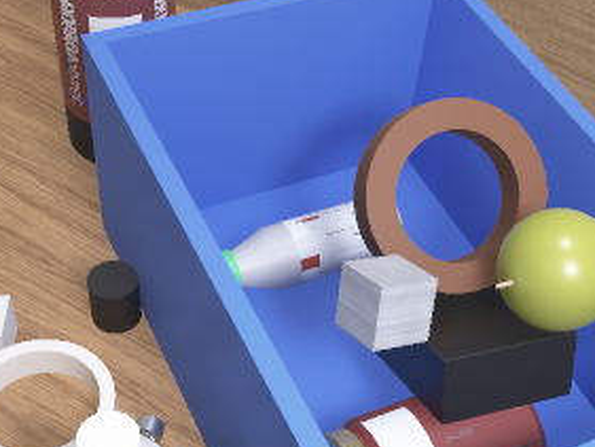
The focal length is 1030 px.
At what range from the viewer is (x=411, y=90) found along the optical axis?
2.600 feet

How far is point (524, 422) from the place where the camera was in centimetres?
57.7

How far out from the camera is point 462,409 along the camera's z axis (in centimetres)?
55.4

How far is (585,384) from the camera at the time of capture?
0.679 metres

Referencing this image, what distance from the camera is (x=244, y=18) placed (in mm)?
675

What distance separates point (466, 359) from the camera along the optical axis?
542mm

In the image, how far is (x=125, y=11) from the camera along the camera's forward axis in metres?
0.712

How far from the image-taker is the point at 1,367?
0.649 m
